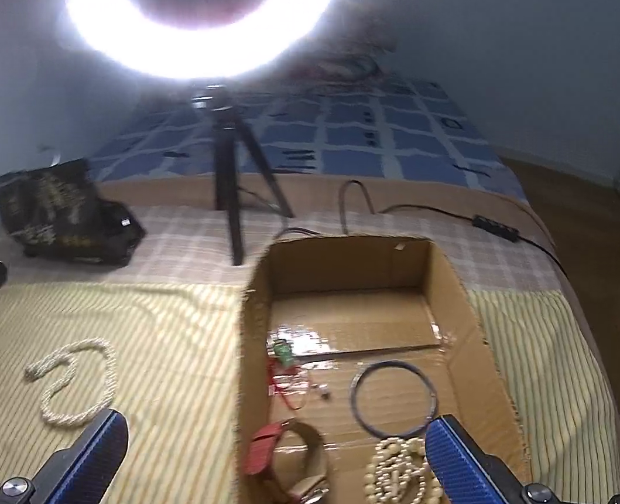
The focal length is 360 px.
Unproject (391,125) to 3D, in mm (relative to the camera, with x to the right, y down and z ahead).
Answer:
(203, -313, 834)

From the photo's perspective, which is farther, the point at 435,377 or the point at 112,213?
the point at 112,213

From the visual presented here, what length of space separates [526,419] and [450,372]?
0.271 ft

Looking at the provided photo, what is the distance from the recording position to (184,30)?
298mm

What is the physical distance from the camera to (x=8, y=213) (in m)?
0.39

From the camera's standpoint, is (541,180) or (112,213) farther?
(541,180)

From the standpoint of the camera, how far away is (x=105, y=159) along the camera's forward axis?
2.504 feet

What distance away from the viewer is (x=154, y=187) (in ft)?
1.86

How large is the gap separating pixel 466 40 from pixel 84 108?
1.45 m

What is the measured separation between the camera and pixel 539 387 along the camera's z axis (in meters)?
0.26

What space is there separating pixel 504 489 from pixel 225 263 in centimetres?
37.7

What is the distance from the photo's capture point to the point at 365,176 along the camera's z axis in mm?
602

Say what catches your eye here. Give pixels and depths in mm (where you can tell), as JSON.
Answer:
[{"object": "cardboard box", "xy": [482, 322]}, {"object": "black tripod", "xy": [227, 181], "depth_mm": 389}, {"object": "red-and-green trinket", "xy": [285, 362], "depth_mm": 290}, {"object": "dark bangle", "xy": [394, 395]}, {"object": "cream bead bracelet", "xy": [400, 480]}, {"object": "red-strap watch", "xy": [291, 466], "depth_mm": 220}]

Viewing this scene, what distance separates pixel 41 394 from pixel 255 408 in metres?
0.23

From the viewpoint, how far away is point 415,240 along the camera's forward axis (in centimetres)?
32.7

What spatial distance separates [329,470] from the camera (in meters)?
0.22

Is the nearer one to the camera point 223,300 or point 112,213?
point 223,300

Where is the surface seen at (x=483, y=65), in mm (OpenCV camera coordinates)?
(777, -852, 1317)
